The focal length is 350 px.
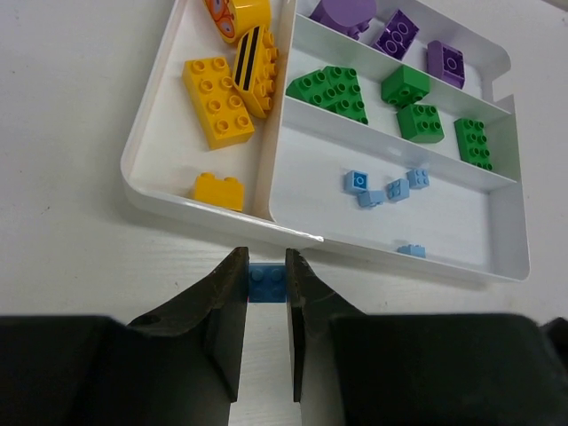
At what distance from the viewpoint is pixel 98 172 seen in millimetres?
230

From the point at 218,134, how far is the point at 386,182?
0.529 feet

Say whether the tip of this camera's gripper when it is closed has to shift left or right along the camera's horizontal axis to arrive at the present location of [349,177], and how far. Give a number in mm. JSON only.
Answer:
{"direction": "right", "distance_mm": 60}

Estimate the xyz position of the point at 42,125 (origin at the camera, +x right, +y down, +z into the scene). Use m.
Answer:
(-0.159, -0.060, 0.223)

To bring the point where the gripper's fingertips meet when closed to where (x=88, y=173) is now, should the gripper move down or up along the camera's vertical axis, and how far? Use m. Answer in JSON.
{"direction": "up", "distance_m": 0.046}

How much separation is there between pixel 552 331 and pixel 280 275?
123 millimetres

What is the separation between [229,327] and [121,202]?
0.579ft

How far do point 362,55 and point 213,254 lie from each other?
0.728ft

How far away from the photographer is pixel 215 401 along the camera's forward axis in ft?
0.239

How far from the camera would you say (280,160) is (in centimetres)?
28.2

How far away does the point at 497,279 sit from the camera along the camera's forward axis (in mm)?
314

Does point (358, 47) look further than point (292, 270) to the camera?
Yes

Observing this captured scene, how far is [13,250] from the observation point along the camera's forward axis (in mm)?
203

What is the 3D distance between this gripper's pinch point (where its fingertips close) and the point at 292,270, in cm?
3.6

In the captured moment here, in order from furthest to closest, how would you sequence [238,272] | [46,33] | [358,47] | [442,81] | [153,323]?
[442,81]
[358,47]
[46,33]
[238,272]
[153,323]

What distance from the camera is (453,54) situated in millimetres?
370

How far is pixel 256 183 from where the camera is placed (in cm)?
27.0

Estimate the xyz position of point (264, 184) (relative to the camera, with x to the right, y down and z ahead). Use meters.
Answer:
(-0.015, -0.024, 0.246)

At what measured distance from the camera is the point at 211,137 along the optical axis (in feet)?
0.823

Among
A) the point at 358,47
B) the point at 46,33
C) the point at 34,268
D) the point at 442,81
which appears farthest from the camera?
the point at 442,81

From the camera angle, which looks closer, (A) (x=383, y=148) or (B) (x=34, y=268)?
(B) (x=34, y=268)

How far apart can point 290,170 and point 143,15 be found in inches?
6.56

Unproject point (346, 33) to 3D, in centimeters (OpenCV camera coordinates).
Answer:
(5.4, -16.6, 30.9)

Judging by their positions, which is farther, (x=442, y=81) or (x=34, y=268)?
(x=442, y=81)

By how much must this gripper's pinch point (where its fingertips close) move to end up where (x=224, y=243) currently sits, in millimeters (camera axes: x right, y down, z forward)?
(-39, 2, 103)

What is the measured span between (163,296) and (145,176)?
0.273 feet

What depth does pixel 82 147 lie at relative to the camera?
0.754ft
